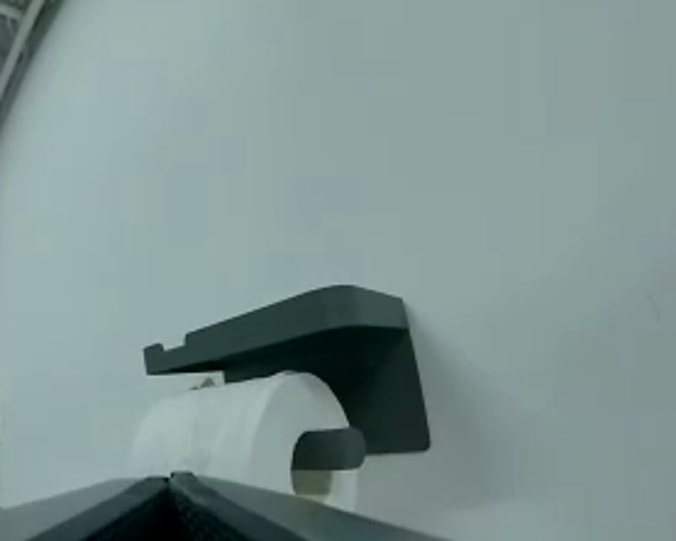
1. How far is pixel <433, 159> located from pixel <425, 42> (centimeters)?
About 9.7 cm.
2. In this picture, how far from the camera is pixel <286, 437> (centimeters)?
17.2 cm, roughly.
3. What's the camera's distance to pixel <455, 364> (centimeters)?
I'd estimate 24.1 cm.
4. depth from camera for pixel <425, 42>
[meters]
Somewhere near 0.281 m.
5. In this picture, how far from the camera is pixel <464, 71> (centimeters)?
Approximately 26.4 cm.
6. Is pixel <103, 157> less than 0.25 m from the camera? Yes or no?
no
